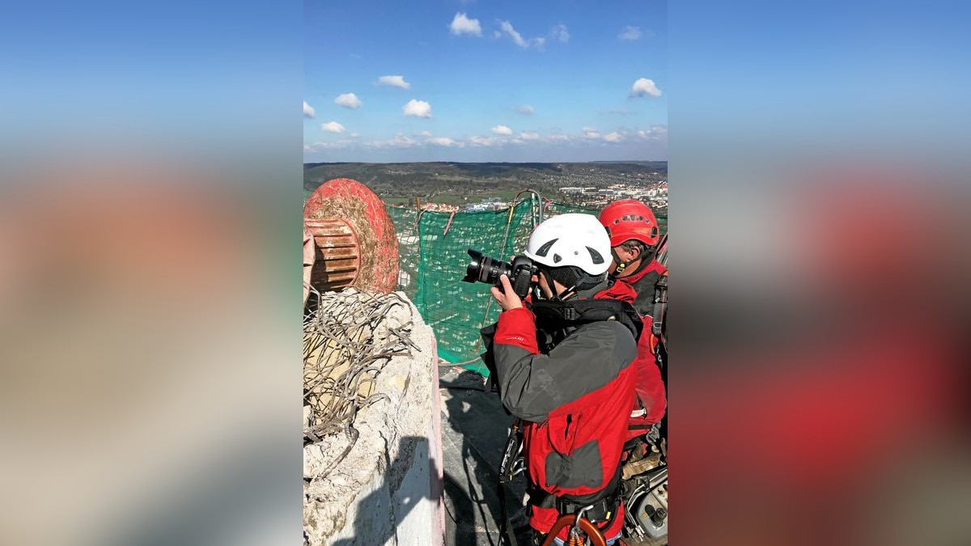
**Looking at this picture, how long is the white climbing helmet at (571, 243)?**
~0.8 ft.

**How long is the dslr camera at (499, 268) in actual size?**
~0.7 ft.

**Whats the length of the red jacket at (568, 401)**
~2.3 ft.

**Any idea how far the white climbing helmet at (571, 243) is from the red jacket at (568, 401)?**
~1.7 ft.

